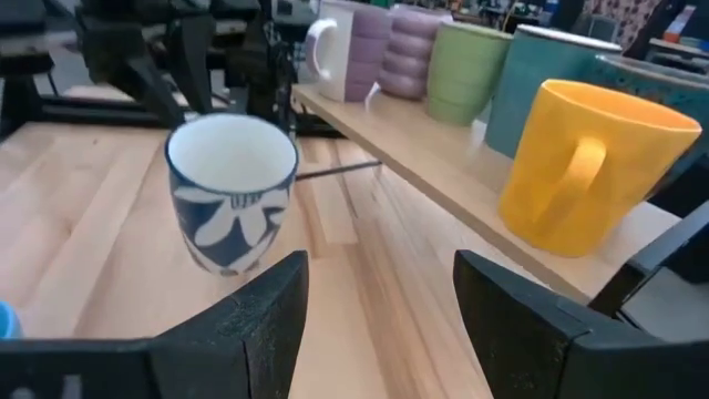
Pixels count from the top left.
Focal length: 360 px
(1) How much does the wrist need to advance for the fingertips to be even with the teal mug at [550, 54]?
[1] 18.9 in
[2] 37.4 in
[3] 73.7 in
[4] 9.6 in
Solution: 4
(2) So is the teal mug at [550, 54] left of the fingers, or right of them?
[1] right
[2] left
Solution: 1
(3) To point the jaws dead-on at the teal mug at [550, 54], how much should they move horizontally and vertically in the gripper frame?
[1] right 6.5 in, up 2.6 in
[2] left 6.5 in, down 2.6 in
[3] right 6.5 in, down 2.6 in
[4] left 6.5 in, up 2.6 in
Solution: 1
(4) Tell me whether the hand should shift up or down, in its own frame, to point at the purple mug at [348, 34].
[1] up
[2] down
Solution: 1
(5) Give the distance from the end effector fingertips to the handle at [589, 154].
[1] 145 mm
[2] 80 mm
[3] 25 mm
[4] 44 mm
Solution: 1
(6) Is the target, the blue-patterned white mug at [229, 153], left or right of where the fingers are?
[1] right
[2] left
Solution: 2
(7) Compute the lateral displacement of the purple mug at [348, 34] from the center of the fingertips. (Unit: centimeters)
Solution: Left 1.5 cm
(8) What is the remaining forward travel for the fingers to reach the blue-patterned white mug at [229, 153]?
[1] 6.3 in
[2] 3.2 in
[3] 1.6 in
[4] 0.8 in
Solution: 1
